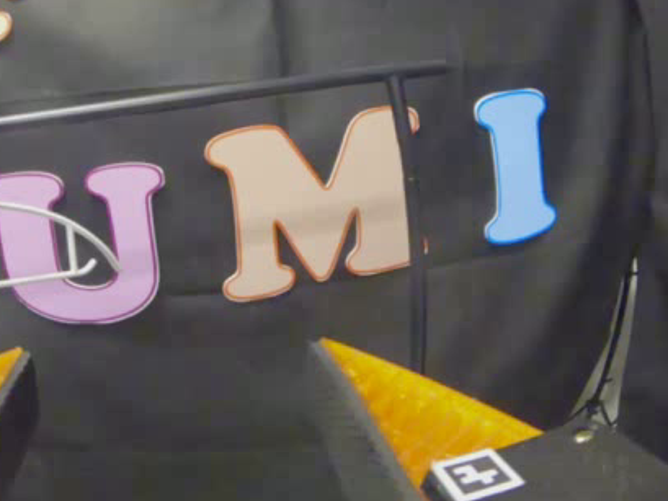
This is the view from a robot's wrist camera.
The distance from the camera to pixel (173, 101) is 18.2 inches.
Of pixel (412, 195) and pixel (495, 366), the shallower in depth is pixel (412, 195).
Pixel (51, 297) and pixel (495, 366) sit about 33.5 inches from each other.
From pixel (74, 475) to pixel (213, 359) it is 15.3 inches.
Pixel (306, 250) has a depth from the camera of 33.6 inches.
